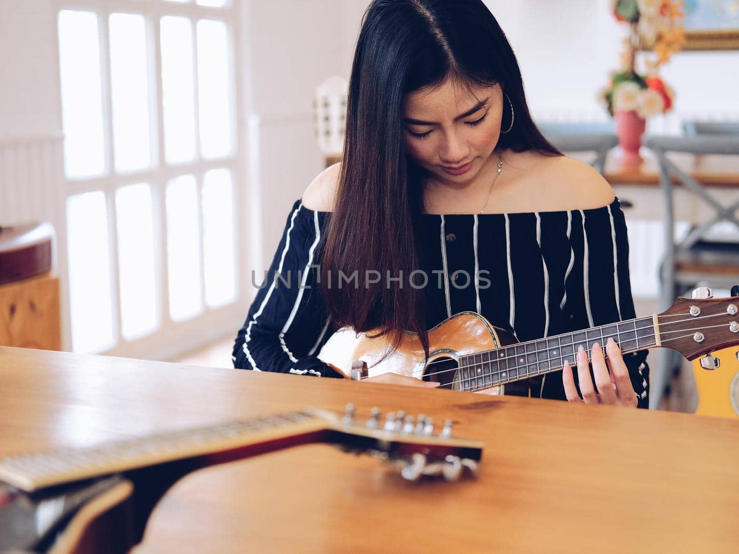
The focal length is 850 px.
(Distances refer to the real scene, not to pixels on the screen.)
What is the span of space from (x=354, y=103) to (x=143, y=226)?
7.29ft

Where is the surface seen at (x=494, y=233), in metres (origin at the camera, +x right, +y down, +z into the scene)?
(0.20, -0.07, 1.35)

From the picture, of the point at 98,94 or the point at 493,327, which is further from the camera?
the point at 98,94

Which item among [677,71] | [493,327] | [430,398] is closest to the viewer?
[430,398]

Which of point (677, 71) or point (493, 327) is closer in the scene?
point (493, 327)

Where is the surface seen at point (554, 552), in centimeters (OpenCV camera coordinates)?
(12, 17, 54)

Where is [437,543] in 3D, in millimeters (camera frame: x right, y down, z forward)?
(43, 171, 547)

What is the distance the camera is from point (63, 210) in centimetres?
285

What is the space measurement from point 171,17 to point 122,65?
39cm

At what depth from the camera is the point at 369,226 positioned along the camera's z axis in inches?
50.5

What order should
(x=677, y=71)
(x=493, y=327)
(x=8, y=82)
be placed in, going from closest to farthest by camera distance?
(x=493, y=327) < (x=8, y=82) < (x=677, y=71)

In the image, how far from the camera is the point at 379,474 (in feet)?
2.09

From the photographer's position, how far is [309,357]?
1262mm

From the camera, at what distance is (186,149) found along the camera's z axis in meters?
3.59

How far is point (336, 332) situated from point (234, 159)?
2.71 metres

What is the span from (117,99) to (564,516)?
9.47ft

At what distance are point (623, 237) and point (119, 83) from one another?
2.32 metres

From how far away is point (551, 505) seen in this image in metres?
0.60

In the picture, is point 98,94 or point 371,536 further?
point 98,94

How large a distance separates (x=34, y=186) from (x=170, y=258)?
34.0 inches

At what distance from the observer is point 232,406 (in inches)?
31.0

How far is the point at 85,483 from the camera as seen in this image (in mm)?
490

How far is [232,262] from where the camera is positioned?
3.99 metres
